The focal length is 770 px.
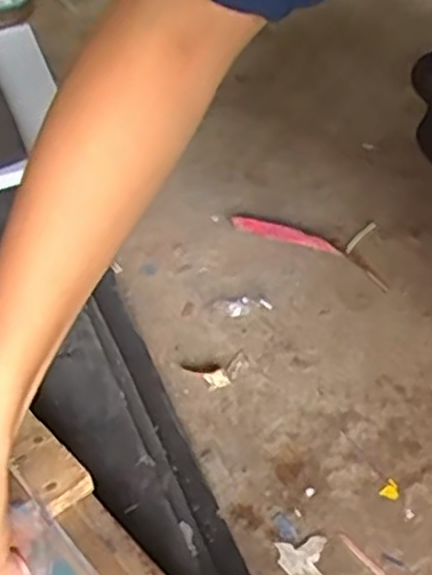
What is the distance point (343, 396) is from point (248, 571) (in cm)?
16.3

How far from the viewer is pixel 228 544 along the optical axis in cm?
48.9

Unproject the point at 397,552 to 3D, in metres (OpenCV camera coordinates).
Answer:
(0.120, 0.176, 0.505)

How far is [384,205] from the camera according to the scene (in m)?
0.75

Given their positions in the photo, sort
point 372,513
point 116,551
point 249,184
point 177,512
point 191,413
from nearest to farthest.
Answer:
point 116,551 → point 177,512 → point 372,513 → point 191,413 → point 249,184

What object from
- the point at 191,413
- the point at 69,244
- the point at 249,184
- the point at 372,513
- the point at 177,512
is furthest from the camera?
the point at 249,184

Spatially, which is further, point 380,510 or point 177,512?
point 380,510

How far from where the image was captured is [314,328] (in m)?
0.65

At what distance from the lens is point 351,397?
59.3 cm

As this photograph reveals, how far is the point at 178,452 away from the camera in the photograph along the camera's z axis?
542 mm

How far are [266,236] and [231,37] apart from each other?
39.6 centimetres

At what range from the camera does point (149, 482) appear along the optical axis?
1.594 ft

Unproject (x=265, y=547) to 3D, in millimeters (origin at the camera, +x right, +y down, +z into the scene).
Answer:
(33, 173, 505)

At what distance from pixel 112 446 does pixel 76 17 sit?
3.028ft

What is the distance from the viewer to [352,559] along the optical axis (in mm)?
501

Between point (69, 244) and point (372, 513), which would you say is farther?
point (372, 513)

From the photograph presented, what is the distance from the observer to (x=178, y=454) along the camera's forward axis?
1.772ft

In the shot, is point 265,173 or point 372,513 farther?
point 265,173

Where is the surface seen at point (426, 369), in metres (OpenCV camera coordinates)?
(0.167, 0.065, 0.615)

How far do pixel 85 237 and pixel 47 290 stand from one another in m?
0.03

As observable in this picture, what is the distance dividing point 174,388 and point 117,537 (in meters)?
0.20

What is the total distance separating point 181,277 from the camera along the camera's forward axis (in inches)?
28.17

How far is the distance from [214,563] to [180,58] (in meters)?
0.30
